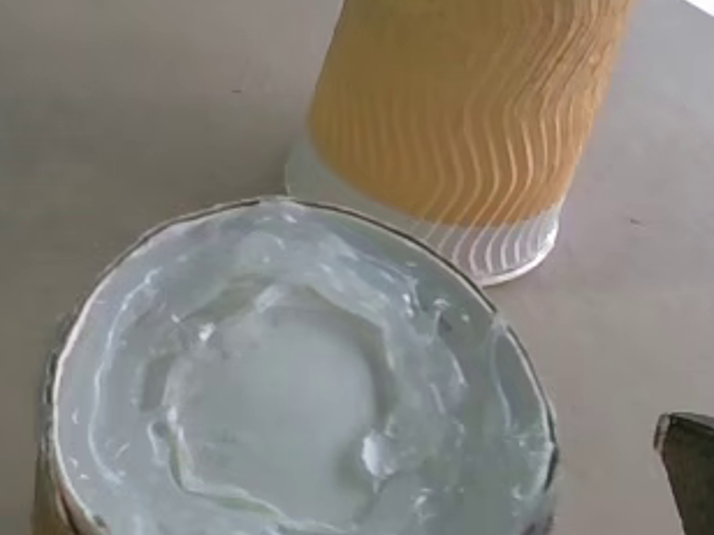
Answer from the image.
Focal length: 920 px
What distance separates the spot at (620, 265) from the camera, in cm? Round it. 25cm
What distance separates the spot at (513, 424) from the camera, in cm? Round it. 9cm
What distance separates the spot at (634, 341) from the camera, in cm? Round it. 23cm
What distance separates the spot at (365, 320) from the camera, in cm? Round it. 10cm
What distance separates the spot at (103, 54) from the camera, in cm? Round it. 26cm
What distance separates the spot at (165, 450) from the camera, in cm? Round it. 8cm
